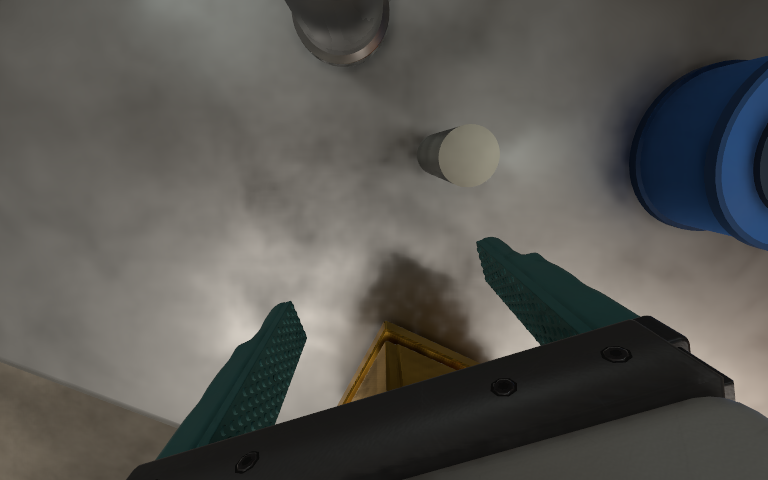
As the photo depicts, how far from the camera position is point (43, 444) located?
3.703 feet

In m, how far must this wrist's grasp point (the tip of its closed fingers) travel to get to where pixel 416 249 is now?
0.062

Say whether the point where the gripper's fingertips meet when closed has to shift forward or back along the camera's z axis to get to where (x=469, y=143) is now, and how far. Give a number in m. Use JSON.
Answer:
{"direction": "back", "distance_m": 0.039}

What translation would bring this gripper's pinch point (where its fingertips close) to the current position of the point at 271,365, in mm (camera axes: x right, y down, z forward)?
(-48, 24, -43)

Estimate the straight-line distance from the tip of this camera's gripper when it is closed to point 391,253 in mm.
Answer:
59

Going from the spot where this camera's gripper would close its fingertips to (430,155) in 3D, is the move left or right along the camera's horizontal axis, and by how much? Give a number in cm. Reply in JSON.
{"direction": "right", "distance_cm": 2.0}

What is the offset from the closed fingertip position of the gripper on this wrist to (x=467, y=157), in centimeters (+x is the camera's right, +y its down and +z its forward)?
(3.3, -6.2, -3.8)

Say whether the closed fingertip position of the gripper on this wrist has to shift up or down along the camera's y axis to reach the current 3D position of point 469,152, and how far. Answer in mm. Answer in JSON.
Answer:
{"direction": "up", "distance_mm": 64}

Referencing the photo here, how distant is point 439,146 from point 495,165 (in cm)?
2.5

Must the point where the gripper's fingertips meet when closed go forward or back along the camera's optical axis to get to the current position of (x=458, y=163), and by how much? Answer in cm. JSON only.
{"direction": "back", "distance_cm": 3.7}

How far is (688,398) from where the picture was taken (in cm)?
5.2

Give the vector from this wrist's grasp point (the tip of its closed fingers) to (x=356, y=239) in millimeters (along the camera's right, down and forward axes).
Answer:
(-21, -28, 53)

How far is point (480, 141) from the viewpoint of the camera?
145mm

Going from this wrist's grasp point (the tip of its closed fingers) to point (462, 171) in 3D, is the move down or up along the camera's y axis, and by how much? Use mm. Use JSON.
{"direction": "up", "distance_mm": 57}

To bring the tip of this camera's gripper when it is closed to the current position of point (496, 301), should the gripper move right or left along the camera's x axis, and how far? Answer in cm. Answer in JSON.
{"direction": "right", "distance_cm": 7.9}

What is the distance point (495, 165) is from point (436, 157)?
0.083 feet

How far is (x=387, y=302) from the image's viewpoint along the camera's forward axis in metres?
0.249

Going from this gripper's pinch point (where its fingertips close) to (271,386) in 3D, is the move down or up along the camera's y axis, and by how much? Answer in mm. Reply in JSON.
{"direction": "down", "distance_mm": 30}

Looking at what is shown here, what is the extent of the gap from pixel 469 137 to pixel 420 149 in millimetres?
66

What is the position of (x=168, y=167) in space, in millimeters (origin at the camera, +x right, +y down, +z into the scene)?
(-139, -47, 222)
